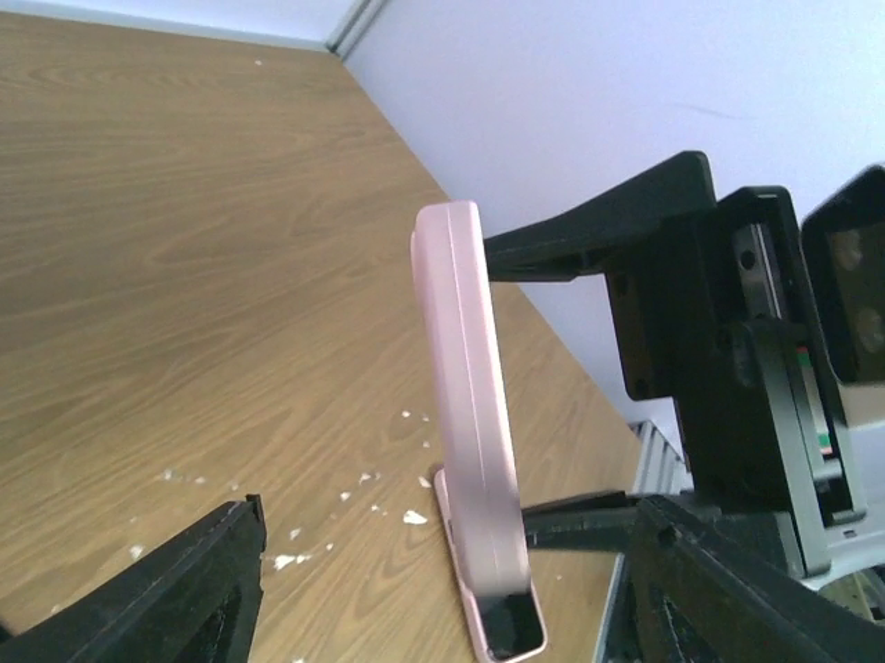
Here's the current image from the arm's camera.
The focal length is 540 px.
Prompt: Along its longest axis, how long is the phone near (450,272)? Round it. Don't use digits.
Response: Three inches

